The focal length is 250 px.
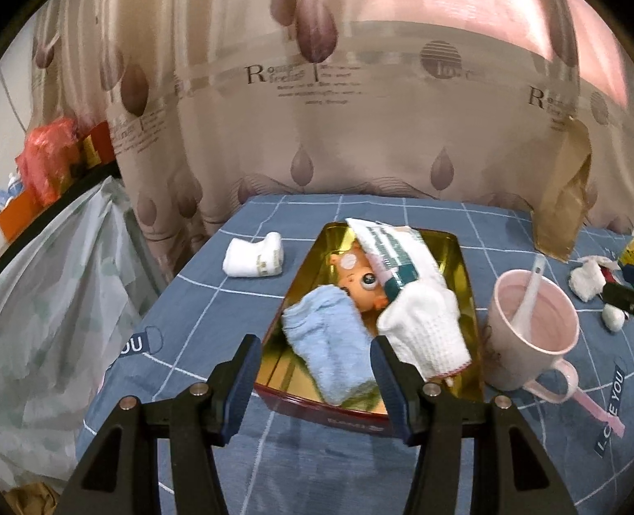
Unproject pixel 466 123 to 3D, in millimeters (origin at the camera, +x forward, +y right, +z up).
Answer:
(363, 278, 254)

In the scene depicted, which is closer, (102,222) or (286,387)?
(286,387)

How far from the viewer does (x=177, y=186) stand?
57.4 centimetres

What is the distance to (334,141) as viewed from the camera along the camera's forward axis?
44.4 centimetres

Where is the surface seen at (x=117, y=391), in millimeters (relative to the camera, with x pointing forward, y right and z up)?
(186, -224, -146)

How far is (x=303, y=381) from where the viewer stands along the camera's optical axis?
20.7 cm

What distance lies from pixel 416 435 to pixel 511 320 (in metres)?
0.20

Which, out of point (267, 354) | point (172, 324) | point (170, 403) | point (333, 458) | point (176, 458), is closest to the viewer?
point (176, 458)

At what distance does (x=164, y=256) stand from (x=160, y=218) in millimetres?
108

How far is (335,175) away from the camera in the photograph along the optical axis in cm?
48.8

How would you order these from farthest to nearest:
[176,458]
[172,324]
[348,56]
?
[348,56]
[172,324]
[176,458]

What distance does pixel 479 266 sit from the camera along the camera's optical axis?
0.30m

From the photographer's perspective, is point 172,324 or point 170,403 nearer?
point 170,403

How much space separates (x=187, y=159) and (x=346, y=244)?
39.0 cm

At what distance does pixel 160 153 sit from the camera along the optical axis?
1.585 feet

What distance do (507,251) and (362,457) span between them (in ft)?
1.18

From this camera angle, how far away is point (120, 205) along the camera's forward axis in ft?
1.74

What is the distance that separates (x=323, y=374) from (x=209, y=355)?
0.13 m

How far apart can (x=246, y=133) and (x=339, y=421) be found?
0.52m

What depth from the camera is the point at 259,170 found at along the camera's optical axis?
522 mm

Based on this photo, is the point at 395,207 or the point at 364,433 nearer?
the point at 364,433

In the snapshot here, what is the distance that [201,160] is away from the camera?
47.1cm

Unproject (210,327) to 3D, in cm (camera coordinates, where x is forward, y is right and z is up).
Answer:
(26.8, -12.5, -8.0)
